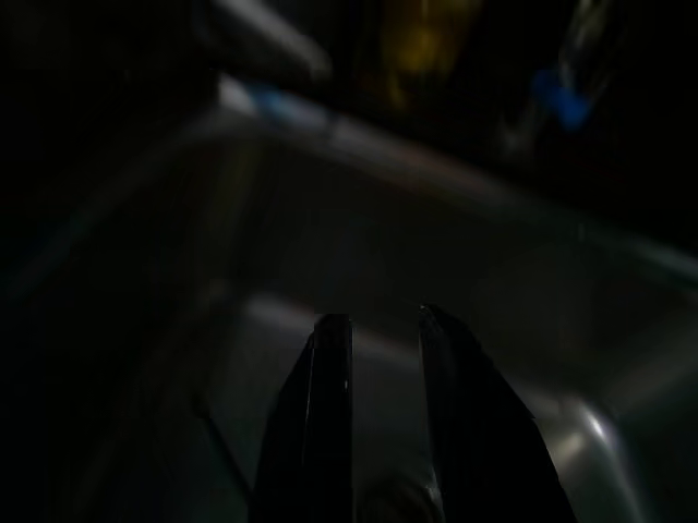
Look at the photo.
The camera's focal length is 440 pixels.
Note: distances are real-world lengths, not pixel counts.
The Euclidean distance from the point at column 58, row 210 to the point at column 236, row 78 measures 7.0 inches.
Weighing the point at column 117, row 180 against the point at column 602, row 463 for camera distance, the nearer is the point at column 117, row 180.
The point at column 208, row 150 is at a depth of 12.1 inches.
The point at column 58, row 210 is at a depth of 7.8 inches.
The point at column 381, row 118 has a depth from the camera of 13.9 inches.
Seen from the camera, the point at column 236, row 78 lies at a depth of 12.9 inches.
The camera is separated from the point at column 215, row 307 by 15.5 inches.
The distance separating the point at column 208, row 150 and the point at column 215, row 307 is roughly 5.9 inches.
